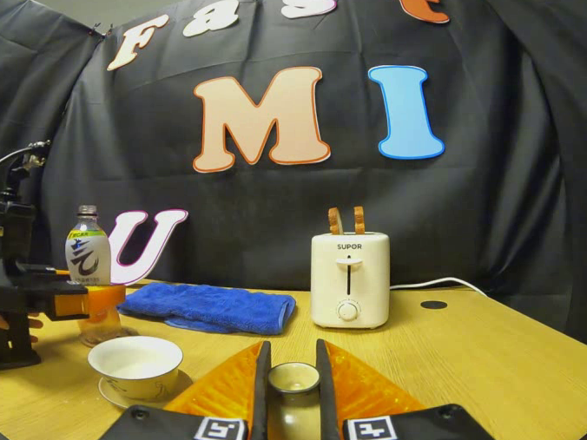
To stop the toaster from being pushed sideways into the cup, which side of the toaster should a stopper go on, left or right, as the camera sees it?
left
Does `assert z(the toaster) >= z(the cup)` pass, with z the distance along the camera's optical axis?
yes
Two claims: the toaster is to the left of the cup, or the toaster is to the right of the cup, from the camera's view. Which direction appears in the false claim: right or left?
left
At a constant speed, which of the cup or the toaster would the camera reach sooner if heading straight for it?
the cup
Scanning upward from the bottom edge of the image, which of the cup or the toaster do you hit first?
the cup
